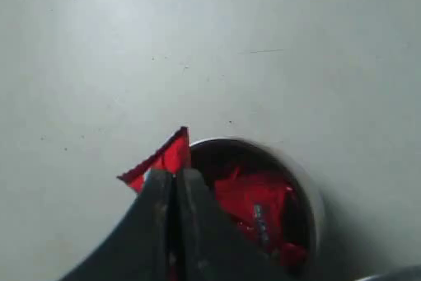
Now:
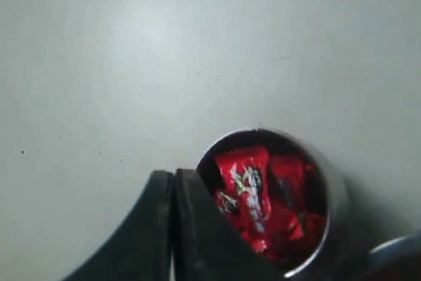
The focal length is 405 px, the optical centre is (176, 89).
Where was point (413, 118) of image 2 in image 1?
[401, 133]
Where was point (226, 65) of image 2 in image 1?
[198, 52]
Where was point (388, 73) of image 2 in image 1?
[378, 81]
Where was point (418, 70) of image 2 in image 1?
[412, 80]
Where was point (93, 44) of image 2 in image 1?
[45, 11]
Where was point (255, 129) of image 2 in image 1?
[234, 138]
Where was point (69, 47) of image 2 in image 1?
[16, 11]
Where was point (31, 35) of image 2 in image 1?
out of view
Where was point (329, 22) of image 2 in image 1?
[318, 16]
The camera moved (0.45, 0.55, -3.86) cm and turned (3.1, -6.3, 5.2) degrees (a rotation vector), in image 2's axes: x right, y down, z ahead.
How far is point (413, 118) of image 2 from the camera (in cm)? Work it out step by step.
Match in image 1: (401, 133)
Lens distortion: small
With the camera's turn undone = (401, 133) rotated by (-3.1, 6.3, -5.2) degrees = (469, 135)
Shift in x = 469 − 413 = 56 px
Pixels from centre = 469 − 176 = 293 px
Depth = (focal length × move right − pixels from centre × move ahead) ÷ shift = (405 × 0.45 − 293 × (-3.86)) ÷ 56 = (182.25 − (-1130.98)) ÷ 56 = 1313.23 ÷ 56 = 23.5 cm
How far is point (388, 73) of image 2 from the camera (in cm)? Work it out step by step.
Match in image 1: (378, 81)
Lens distortion: small
With the camera's turn undone = (378, 81) rotated by (-3.1, 6.3, -5.2) degrees = (436, 82)
Shift in x = 436 − 388 = 48 px
Pixels from centre = 436 − 176 = 260 px
Depth = (focal length × move right − pixels from centre × move ahead) ÷ shift = (405 × 0.45 − 260 × (-3.86)) ÷ 48 = (182.25 − (-1003.6)) ÷ 48 = 1185.85 ÷ 48 = 24.7 cm
